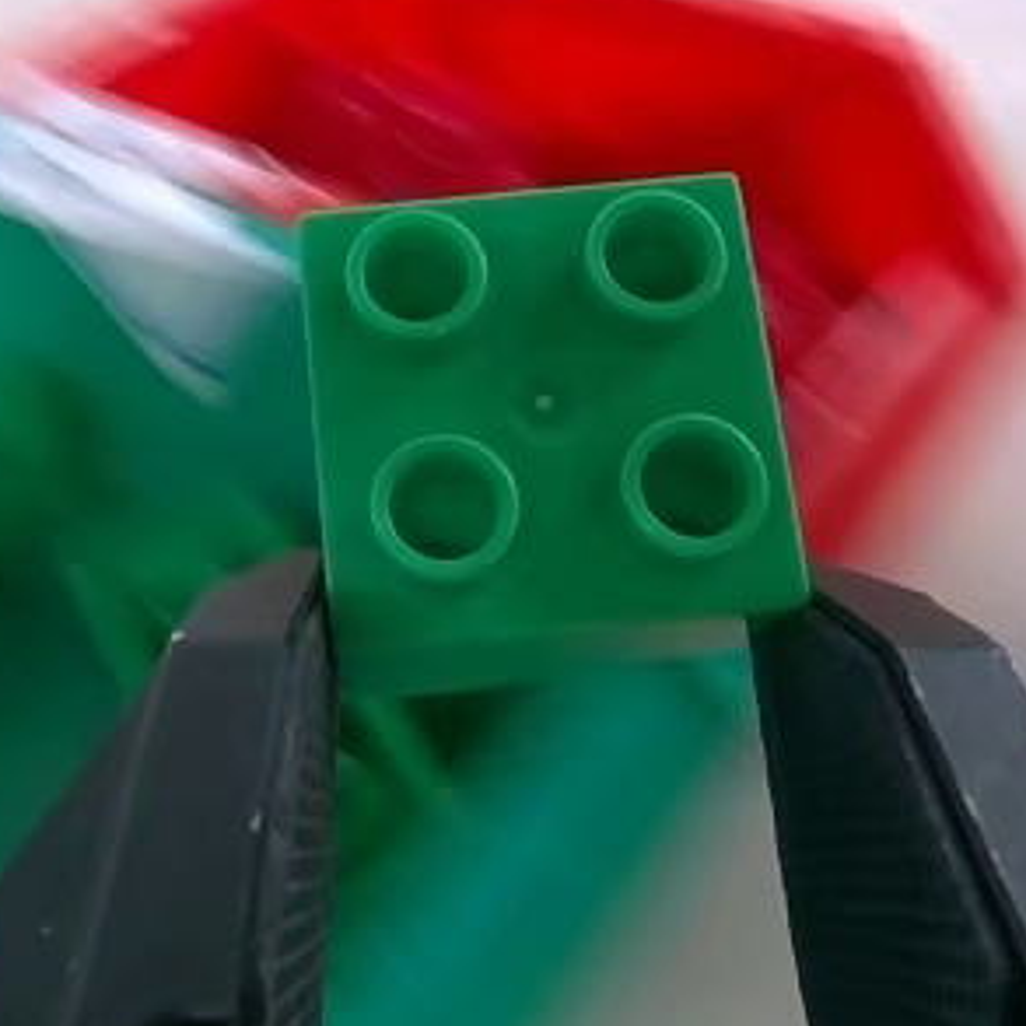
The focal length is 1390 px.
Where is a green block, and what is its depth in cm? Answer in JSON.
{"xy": [558, 491], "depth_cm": 9.5}
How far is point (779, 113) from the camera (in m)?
0.28
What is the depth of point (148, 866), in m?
0.07
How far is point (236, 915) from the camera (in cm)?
6.3
